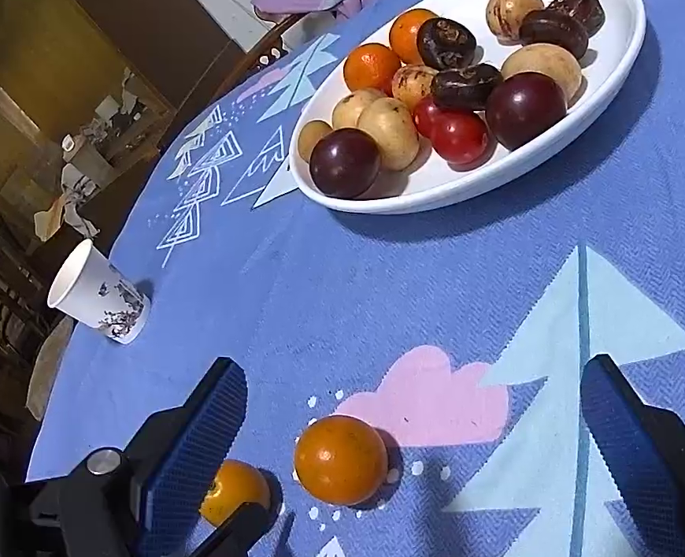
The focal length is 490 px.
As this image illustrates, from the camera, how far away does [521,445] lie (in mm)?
166

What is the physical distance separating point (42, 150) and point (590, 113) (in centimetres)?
215.6

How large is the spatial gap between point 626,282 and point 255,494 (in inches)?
7.46

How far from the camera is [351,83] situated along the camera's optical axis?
13.78 inches

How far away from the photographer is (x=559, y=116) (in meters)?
0.199

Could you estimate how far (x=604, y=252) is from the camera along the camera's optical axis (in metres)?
0.184

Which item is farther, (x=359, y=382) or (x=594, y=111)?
(x=359, y=382)

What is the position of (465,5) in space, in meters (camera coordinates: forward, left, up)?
(0.347, -0.097, 0.226)

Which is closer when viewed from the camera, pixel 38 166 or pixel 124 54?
pixel 124 54

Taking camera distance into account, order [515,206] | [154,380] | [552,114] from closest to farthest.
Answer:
1. [552,114]
2. [515,206]
3. [154,380]

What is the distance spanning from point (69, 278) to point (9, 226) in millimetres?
1830

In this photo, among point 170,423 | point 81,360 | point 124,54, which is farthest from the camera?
point 124,54

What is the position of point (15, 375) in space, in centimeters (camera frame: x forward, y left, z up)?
(204.5, 169.6, -52.8)

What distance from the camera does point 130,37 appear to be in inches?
42.66

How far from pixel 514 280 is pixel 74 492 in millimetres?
189

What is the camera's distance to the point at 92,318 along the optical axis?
399mm

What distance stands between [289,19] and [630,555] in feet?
4.073

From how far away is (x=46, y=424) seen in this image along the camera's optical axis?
45.4 cm

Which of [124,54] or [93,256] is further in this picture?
[124,54]

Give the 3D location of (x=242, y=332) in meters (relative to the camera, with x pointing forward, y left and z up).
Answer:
(0.318, 0.067, -0.036)

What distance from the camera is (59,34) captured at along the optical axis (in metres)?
1.242

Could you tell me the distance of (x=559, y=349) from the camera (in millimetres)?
176

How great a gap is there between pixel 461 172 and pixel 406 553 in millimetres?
195
